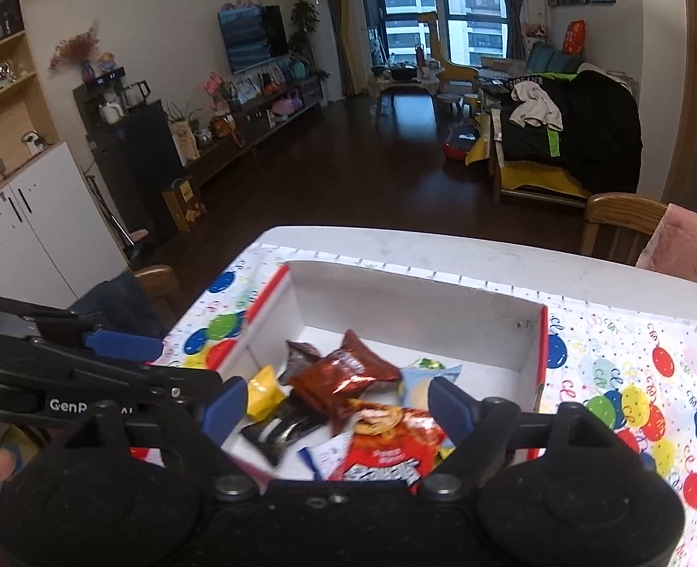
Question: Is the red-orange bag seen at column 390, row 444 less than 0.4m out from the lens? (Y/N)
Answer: Y

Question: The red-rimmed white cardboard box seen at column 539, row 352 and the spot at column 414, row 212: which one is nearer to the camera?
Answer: red-rimmed white cardboard box seen at column 539, row 352

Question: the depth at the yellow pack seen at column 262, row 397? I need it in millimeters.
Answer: 341

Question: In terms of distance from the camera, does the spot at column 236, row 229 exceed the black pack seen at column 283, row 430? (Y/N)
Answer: Y

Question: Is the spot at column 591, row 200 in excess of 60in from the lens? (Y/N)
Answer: N

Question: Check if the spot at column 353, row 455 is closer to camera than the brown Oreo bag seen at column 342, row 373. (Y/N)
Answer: Y

